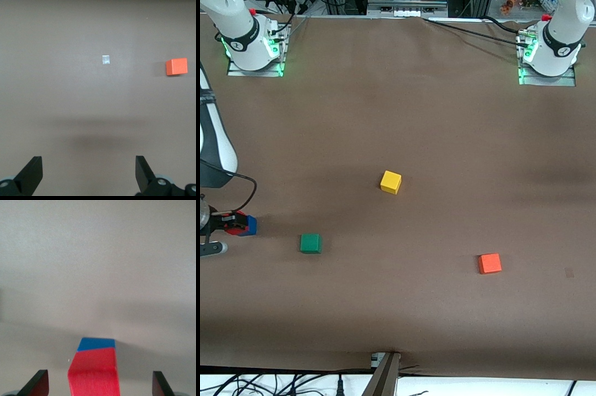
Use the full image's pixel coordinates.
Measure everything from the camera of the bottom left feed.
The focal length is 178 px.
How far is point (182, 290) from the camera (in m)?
0.25
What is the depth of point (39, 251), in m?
0.24
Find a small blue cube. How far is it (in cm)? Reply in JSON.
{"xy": [98, 343], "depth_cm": 24.4}
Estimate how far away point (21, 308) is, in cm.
25.3
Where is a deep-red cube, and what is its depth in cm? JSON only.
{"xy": [95, 384], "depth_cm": 17.9}
